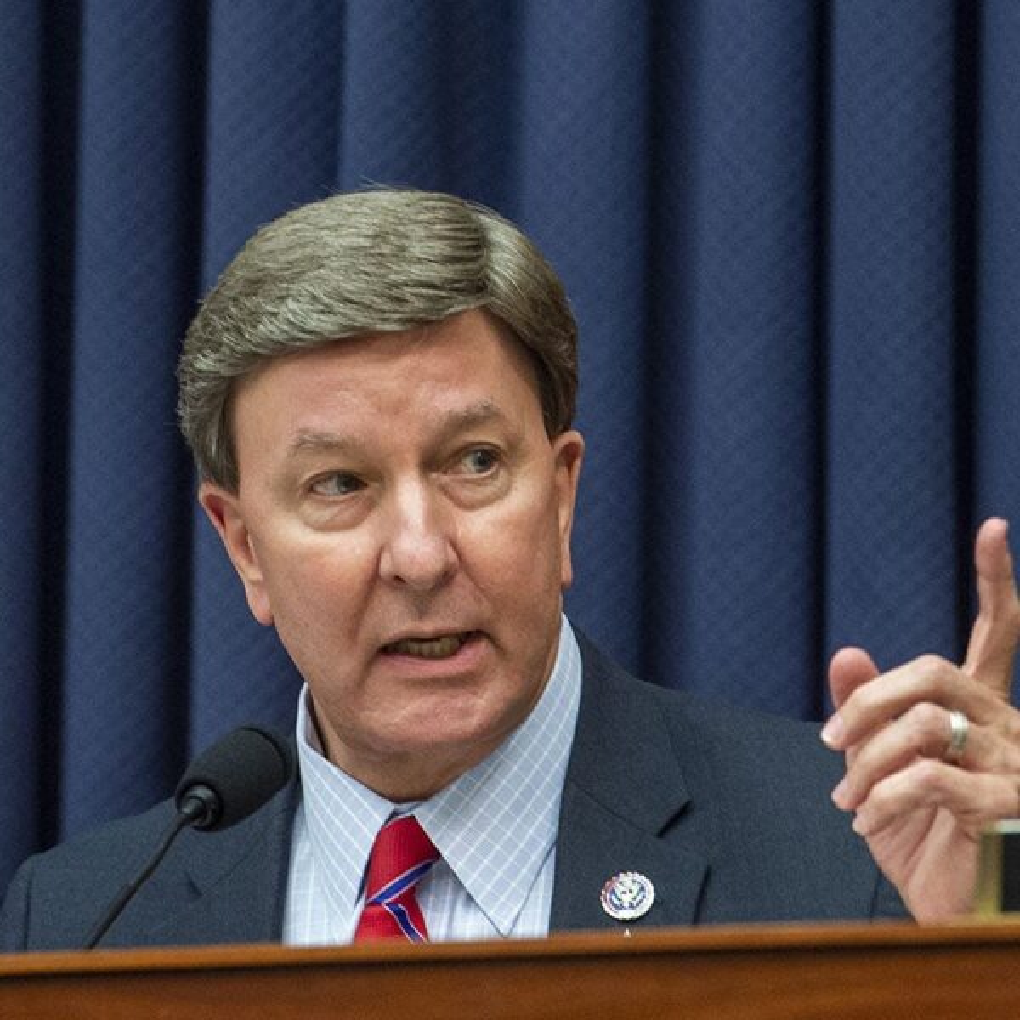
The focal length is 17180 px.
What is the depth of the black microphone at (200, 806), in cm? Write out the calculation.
Edges: (83, 945), (293, 769)
Real span across the view ≈ 11.1 cm
Span in pixels = √((293 − 83)² + (945 − 769)²) = 274 px
Depth = focal length × real span / span in pixels = 17180 × 11.1 / 274 = 696.0 cm
